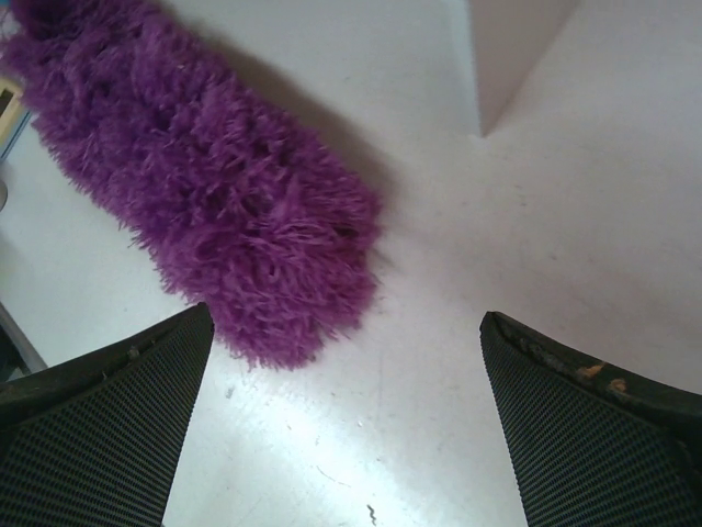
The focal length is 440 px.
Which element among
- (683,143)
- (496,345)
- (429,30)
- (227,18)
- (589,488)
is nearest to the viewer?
(589,488)

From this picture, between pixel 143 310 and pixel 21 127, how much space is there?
0.275 meters

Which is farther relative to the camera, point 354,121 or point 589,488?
point 354,121

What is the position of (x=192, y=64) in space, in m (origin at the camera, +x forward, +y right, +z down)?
(0.299, -0.109, -0.141)

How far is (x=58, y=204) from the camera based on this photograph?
41.1cm

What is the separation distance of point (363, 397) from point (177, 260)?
0.461ft

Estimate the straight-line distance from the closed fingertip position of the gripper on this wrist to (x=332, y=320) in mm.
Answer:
118

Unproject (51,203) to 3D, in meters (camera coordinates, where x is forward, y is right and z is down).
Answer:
(0.415, -0.289, -0.062)

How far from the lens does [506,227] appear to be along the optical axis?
262 millimetres

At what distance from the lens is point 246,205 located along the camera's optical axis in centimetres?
27.1

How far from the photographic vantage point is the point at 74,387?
79mm

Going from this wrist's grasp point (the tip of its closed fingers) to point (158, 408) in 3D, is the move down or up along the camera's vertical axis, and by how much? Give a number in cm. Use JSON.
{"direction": "down", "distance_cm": 1.9}

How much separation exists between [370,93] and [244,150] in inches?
4.39

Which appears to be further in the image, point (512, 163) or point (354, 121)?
point (354, 121)

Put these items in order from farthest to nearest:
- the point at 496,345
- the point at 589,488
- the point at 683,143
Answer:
1. the point at 683,143
2. the point at 496,345
3. the point at 589,488

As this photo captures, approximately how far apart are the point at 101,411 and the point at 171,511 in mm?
270

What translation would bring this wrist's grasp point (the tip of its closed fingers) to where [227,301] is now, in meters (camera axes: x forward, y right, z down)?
(0.101, -0.069, 0.002)

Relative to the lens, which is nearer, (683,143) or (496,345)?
(496,345)

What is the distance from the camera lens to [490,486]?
0.237 metres

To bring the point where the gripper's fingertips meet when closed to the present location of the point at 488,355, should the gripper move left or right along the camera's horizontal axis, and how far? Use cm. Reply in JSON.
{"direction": "right", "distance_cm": 4.8}

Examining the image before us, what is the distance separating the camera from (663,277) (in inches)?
9.01

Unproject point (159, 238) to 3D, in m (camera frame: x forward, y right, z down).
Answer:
(0.264, -0.116, -0.018)

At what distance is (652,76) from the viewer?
9.87 inches

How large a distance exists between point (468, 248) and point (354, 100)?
141 mm

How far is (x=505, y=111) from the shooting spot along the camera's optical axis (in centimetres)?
27.7

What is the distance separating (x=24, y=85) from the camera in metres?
0.389
